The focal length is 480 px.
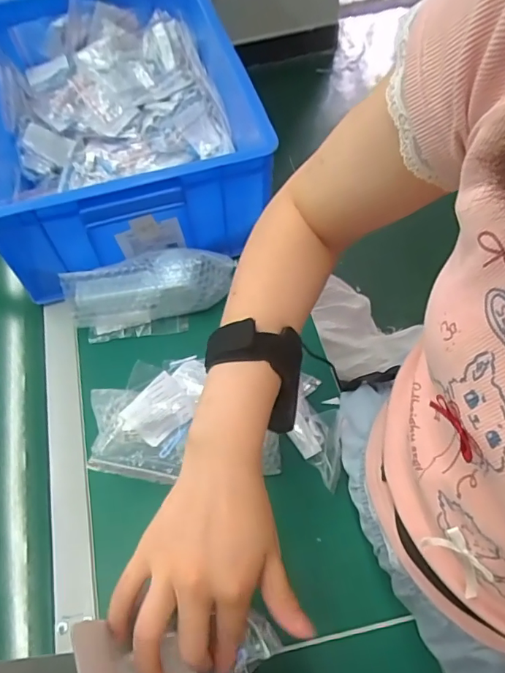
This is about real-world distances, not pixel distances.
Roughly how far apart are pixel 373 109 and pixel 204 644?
0.314 meters

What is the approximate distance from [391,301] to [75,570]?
3.709 ft

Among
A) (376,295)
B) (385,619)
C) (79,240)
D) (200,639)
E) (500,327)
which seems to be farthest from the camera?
(376,295)

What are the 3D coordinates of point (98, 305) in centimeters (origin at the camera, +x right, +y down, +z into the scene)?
(-18.9, -3.8, 58.5)

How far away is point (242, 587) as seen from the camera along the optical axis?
0.863 feet

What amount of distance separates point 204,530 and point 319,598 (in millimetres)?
248

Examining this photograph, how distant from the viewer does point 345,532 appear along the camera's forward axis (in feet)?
1.575

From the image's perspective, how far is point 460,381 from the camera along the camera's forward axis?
22.7 centimetres

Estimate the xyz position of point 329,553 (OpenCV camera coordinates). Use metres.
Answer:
(0.076, 0.216, 0.473)

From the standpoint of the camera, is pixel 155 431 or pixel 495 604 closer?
pixel 495 604

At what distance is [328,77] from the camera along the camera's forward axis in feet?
7.314

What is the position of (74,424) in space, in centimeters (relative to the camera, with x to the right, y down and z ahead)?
(-23.8, 11.7, 62.6)

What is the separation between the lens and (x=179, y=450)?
0.467 m

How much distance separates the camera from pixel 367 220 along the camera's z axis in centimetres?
32.3

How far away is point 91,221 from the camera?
530 mm

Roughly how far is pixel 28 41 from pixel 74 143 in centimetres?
17.0

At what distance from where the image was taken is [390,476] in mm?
365

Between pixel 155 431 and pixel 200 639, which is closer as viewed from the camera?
pixel 200 639

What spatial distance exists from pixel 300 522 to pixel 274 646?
7.85 inches

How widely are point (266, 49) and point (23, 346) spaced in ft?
6.824

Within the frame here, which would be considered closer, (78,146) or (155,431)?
(155,431)

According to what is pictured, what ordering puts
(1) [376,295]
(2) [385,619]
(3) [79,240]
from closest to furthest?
(2) [385,619] → (3) [79,240] → (1) [376,295]

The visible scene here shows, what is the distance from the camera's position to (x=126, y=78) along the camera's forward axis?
2.481ft
